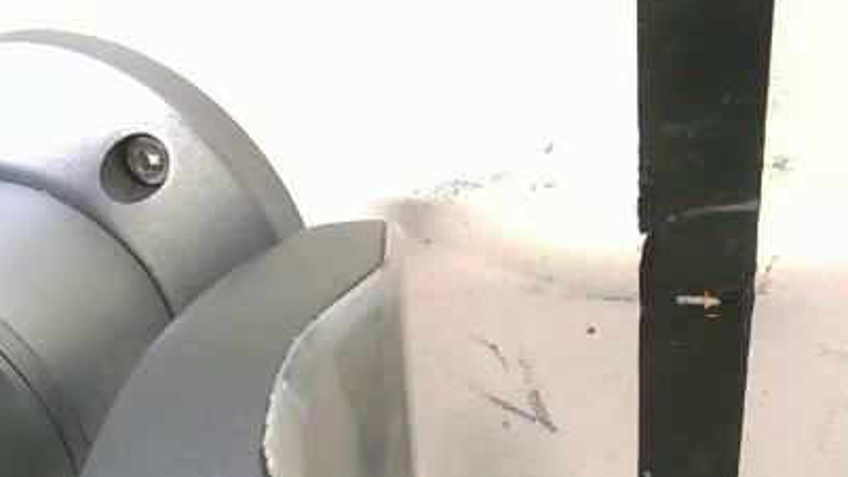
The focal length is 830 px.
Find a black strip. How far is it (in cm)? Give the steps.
Location: (707, 180)
Opposite edges: (640, 182), (760, 182)
Span in pixels = 760 - 640 = 120 px
True span ≈ 2.0 cm
Distance from the camera = focal length · true span / span in pixels = 830 · 2.0 / 120 = 13.8 cm
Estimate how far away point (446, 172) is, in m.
0.153
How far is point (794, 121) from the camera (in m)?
0.132
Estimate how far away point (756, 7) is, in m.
0.125
